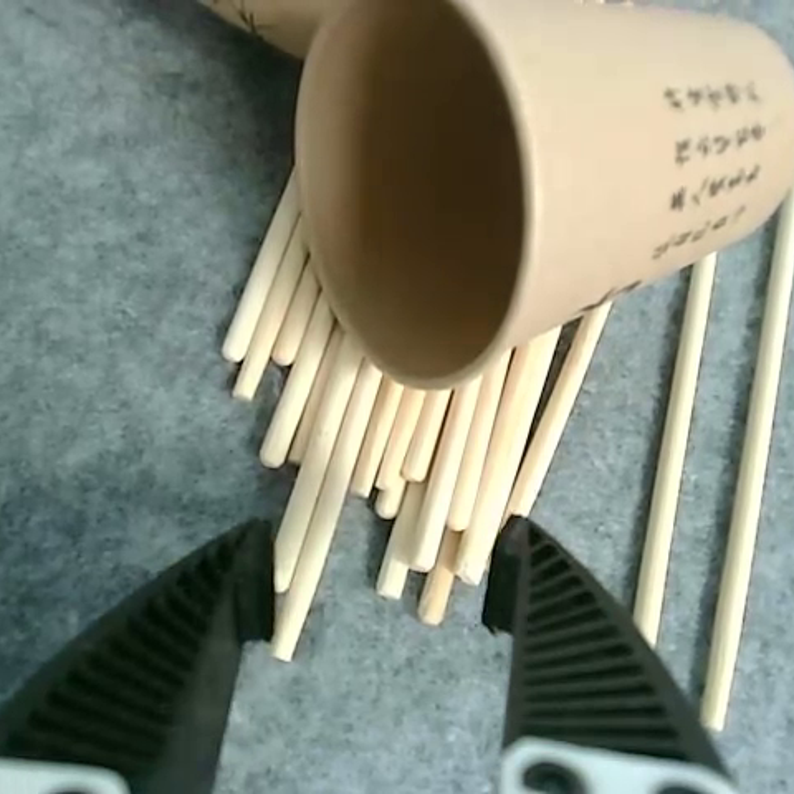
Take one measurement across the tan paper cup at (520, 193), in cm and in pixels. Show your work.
Real size ≈ 10.7 cm
Endpoints: (301, 193), (784, 193)
Size in pixels = 784 − 301 = 483 px
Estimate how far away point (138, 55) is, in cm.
19.2
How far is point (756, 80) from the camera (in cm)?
14.9
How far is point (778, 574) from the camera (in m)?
0.196
